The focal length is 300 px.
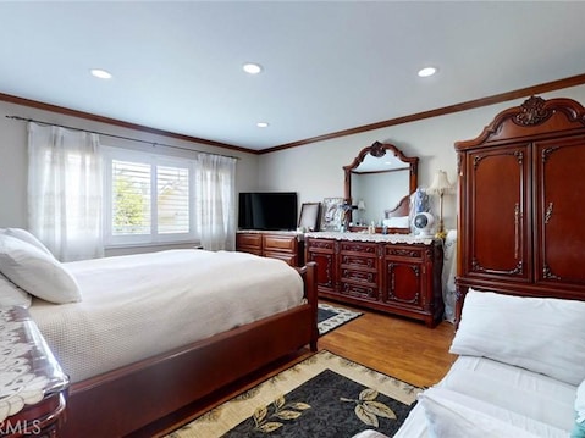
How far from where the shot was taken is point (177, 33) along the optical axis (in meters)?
2.03

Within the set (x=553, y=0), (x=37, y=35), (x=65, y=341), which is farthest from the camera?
(x=37, y=35)

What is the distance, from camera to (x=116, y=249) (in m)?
3.98

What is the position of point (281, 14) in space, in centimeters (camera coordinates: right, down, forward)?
(-6, -121, 179)

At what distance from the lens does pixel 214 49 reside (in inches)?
86.5

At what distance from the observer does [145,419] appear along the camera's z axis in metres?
1.56

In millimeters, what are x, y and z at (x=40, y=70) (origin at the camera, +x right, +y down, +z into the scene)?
(-2059, -1227, 2604)

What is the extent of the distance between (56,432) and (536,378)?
5.45 feet

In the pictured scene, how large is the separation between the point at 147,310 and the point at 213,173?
3.48 metres

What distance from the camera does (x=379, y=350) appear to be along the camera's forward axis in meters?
2.51

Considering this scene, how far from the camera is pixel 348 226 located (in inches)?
162

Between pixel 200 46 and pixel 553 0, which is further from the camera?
pixel 200 46

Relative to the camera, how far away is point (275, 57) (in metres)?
2.29

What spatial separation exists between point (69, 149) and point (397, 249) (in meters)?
3.84

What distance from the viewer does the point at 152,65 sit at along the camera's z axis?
2.46 m

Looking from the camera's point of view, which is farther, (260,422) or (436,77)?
(436,77)

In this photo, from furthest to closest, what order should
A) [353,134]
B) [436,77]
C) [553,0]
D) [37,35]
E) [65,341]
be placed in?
[353,134], [436,77], [37,35], [553,0], [65,341]

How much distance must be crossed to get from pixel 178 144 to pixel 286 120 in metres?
1.76

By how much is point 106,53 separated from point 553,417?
325 cm

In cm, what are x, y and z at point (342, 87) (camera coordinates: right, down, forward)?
(47, -123, 279)

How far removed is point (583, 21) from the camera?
1.76 m

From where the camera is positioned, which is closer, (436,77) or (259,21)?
(259,21)

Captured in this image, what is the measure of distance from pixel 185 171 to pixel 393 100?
3.12 meters
